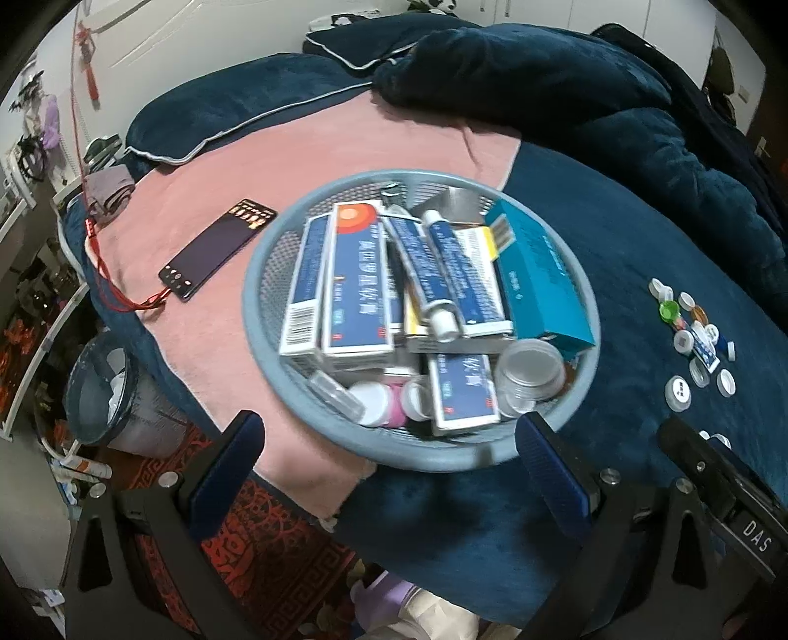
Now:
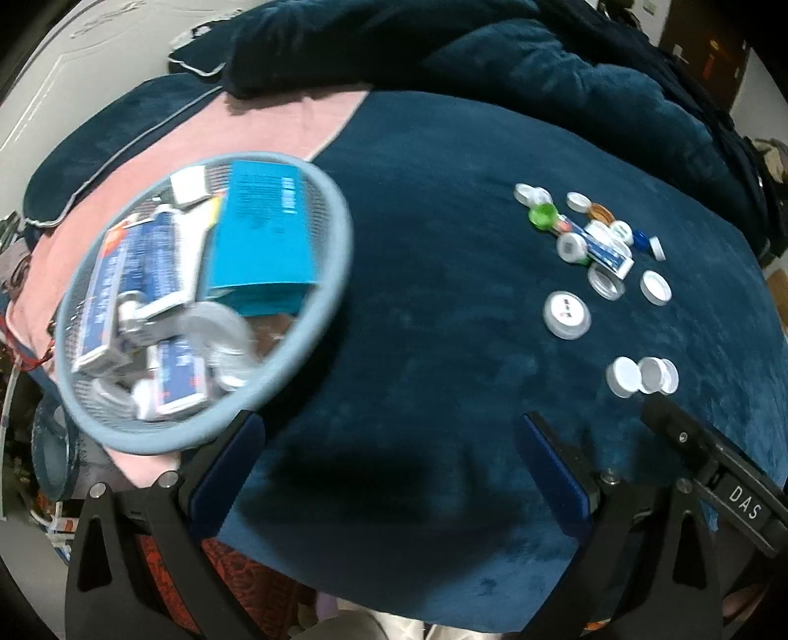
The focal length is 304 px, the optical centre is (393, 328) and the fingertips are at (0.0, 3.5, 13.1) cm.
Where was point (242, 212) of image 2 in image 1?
[539, 263]
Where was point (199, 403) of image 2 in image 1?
[486, 424]
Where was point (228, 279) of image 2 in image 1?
[553, 326]
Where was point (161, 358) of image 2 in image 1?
[437, 371]
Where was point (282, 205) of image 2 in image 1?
[556, 266]
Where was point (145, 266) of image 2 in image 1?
[449, 276]
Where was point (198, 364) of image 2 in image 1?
[490, 387]
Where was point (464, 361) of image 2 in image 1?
[623, 415]
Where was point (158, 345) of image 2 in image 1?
[435, 357]
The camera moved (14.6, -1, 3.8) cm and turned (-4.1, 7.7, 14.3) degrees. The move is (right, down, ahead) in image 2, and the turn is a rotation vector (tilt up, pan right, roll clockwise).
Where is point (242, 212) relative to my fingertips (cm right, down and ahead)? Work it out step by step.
In image 1: (539, 263)
Lens distortion: too large to triangulate
Depth by eye ≈ 15.3 cm
Right of the camera ≈ -8.9 cm
Down from the camera ≈ -6.8 cm
From the fingertips = (right, down, depth) - fingertips = (-8.9, -6.8, 15.3) - (0.0, 3.5, 13.1) = (-8.9, -10.3, 2.2) cm
Between the fingers? no
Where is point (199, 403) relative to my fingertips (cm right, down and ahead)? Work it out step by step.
In image 1: (486, 424)
Lens distortion: too large to triangulate
Depth by eye ≈ 13.2 cm
Right of the camera ≈ -10.1 cm
Down from the camera ≈ 3.9 cm
From the fingertips = (right, down, depth) - fingertips = (-10.1, 3.9, 13.2) - (0.0, 3.5, 13.1) = (-10.1, 0.4, 0.1) cm
Between the fingers? no
